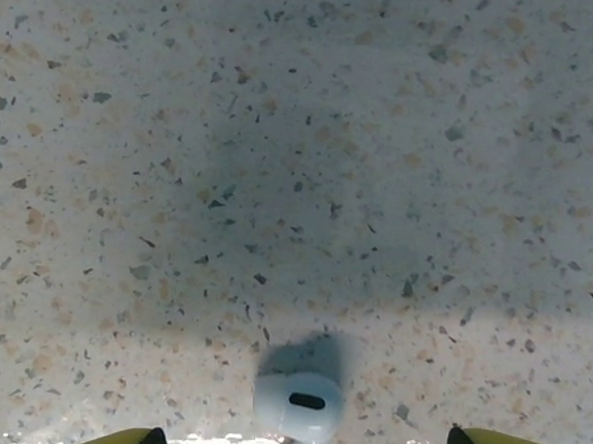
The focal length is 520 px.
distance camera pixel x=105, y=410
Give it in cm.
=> Pixel x=105, y=410 sits about 12.1cm away.
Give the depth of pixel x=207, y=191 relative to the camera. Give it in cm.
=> Around 11.6cm.
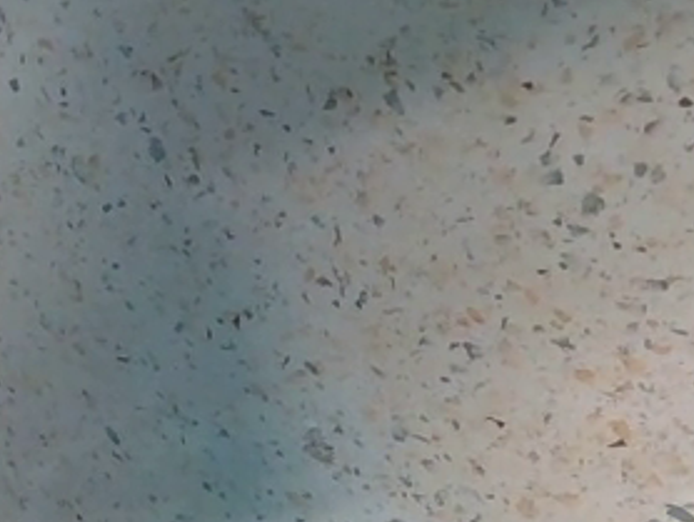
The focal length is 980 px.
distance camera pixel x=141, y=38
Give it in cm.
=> Pixel x=141, y=38 sits about 18.6cm away.
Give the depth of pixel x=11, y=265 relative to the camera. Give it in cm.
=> Around 23.5cm.
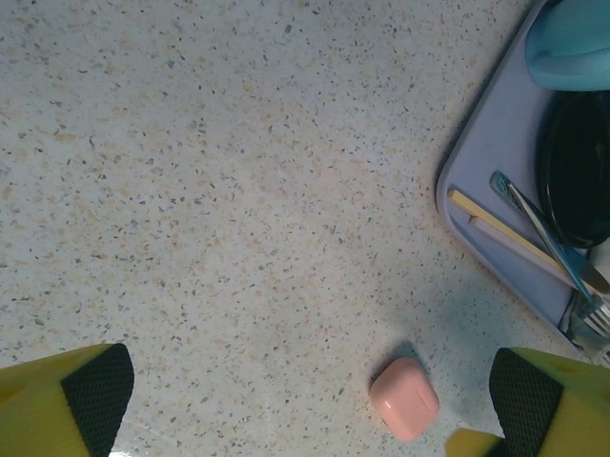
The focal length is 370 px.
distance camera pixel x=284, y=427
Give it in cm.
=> Pixel x=284, y=427 sits about 23.8cm away.
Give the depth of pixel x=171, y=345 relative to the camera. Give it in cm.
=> Around 19.9cm.
